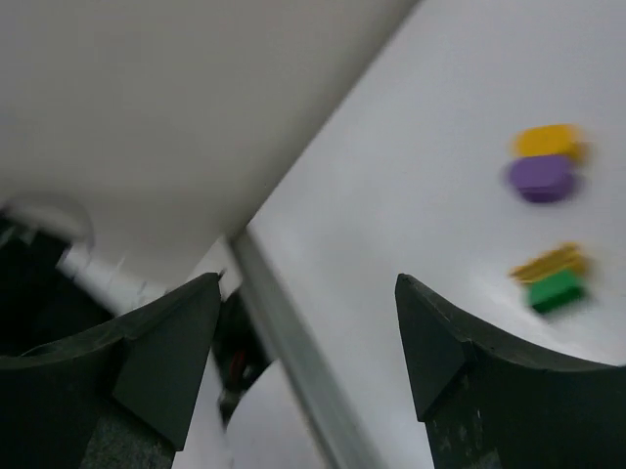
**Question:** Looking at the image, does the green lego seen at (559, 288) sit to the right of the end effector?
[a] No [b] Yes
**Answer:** [b] Yes

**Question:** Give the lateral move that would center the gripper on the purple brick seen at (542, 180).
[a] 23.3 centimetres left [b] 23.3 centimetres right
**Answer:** [b] 23.3 centimetres right

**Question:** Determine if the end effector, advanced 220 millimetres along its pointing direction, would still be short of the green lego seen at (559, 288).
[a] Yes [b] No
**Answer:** [b] No

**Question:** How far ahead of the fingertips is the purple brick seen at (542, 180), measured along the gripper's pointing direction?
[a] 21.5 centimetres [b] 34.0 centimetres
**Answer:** [a] 21.5 centimetres

